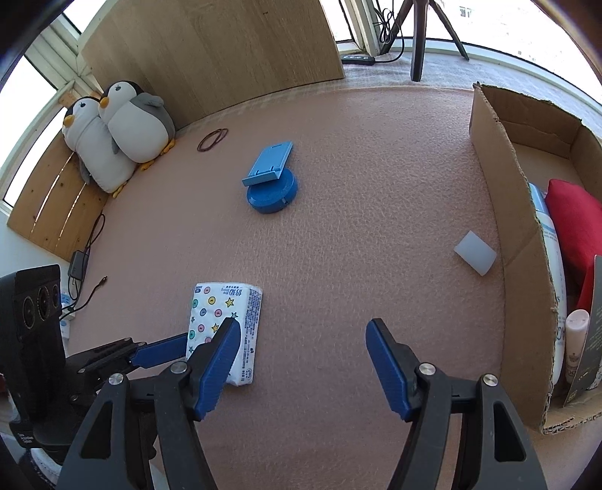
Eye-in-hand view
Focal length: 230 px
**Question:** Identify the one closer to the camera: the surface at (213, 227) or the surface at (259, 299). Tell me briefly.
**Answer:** The closer one is the surface at (259, 299).

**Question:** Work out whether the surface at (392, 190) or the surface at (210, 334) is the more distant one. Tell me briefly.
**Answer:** That's the surface at (392, 190).

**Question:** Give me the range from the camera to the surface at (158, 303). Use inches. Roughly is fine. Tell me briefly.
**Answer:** About 9 inches from the camera.

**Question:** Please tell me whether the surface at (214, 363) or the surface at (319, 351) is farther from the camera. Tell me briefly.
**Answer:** That would be the surface at (319, 351).

